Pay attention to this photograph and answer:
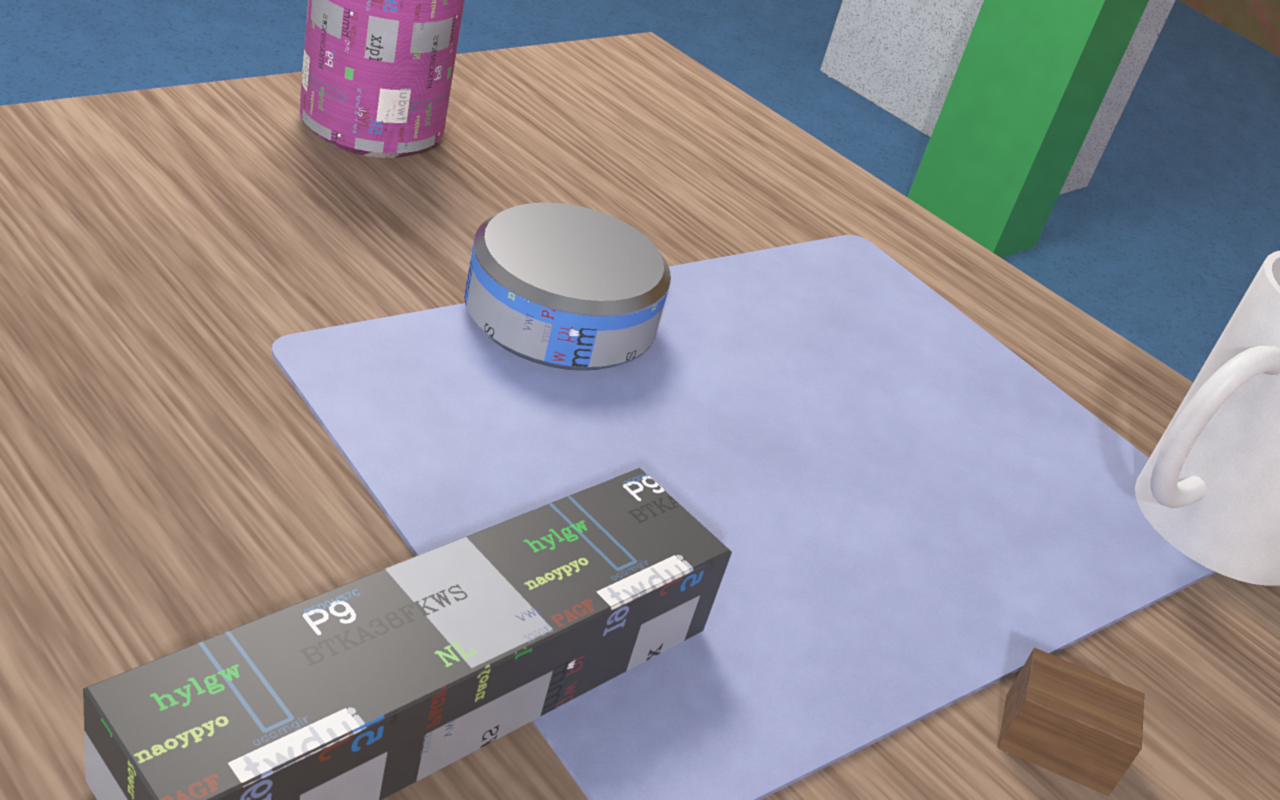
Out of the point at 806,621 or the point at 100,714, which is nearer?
the point at 100,714

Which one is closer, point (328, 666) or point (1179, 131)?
point (328, 666)

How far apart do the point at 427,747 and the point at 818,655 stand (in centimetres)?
14.6

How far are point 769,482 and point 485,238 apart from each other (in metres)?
0.155

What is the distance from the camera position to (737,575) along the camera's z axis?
474 mm

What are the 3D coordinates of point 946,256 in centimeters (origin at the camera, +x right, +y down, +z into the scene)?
(16.6, -7.8, 71.9)

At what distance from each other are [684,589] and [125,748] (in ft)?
0.562

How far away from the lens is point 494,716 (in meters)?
0.382

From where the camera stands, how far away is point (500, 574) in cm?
39.3

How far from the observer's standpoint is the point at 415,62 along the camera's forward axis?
2.077 feet

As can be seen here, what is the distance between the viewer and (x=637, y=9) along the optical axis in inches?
105.22

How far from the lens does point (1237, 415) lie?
515mm

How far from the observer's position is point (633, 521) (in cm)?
42.5

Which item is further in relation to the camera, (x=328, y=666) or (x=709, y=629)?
(x=709, y=629)

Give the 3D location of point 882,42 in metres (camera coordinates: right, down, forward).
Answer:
(0.455, -0.671, 2.498)

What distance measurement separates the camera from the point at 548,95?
0.768 m

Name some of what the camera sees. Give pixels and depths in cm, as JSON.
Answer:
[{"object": "can", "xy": [566, 286], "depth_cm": 53.6}, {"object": "mug", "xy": [1230, 451], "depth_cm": 52.0}]

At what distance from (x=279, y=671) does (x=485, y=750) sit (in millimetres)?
74
